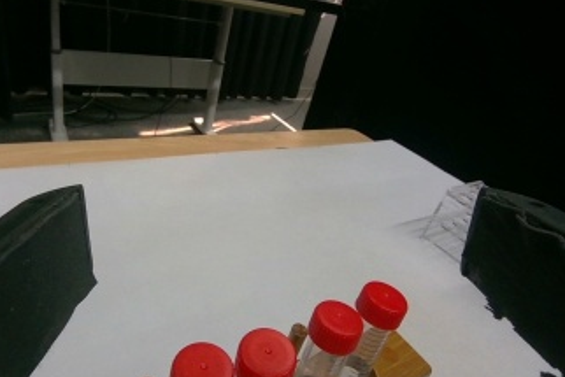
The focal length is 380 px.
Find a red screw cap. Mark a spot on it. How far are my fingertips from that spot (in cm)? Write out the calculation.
Where the fingertips would meet: at (273, 211), depth ≈ 11.4 cm
Red screw cap: at (381, 302), depth ≈ 16.8 cm
Forward = object depth − fingertip depth = 16.8 − 11.4 = 5.4 cm
Right of the fingertips ≈ 5.3 cm
Down from the fingertips ≈ 4.4 cm
Total distance = √(forward² + right² + down²) = √(5.4² + 5.3² + 4.4²) = 8.8 cm
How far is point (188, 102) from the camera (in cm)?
243.3
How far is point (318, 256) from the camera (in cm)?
40.0
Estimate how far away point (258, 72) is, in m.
2.596
